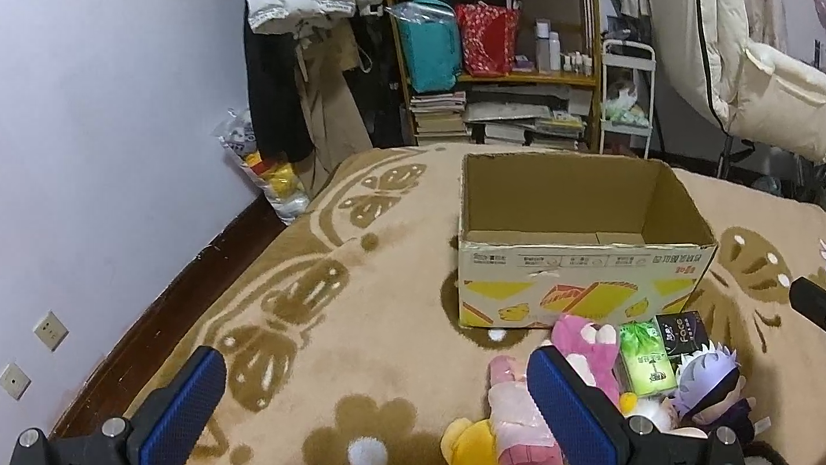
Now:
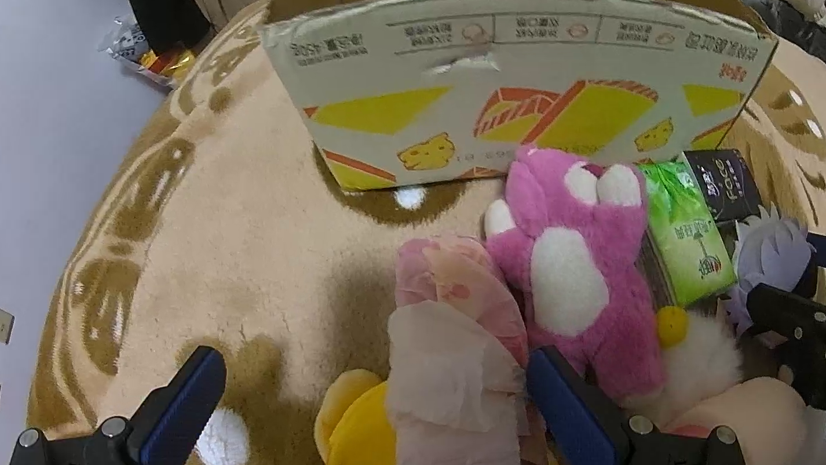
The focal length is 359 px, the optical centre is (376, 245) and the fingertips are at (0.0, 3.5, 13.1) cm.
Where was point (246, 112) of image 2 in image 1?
[391, 257]
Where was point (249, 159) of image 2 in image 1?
[397, 292]
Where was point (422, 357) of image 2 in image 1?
[511, 402]
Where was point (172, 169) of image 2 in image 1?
[326, 281]
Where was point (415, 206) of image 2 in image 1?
[499, 339]
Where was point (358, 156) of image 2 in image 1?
[480, 308]
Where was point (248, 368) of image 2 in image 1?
[389, 416]
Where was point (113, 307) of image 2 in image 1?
[264, 363]
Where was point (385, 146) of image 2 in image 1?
[495, 305]
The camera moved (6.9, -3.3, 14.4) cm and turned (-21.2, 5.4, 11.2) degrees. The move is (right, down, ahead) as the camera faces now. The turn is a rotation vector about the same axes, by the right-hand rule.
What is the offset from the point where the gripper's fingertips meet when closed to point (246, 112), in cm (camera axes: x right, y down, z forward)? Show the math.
In image 1: (391, 257)
Lens distortion: too large to triangulate
Estimated depth ≈ 25.9 cm
Right of the camera ≈ -10.4 cm
Down from the camera ≈ -10.6 cm
Offset = (right, down, depth) − fingertips = (-10.4, -10.6, 25.9) − (0.0, 3.5, 13.1) = (-10.4, -14.1, 12.8) cm
Would closing now pinch that exact spot? no
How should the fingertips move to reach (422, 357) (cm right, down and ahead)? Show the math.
In image 1: (511, 402)
Lens distortion: too large to triangulate
Estimated depth ≈ 11.0 cm
Right of the camera ≈ 1.5 cm
Down from the camera ≈ 3.6 cm
Offset = (right, down, depth) − fingertips = (1.5, 3.6, 11.0) − (0.0, 3.5, 13.1) = (1.5, 0.1, -2.1) cm
Would closing now pinch that exact spot? yes
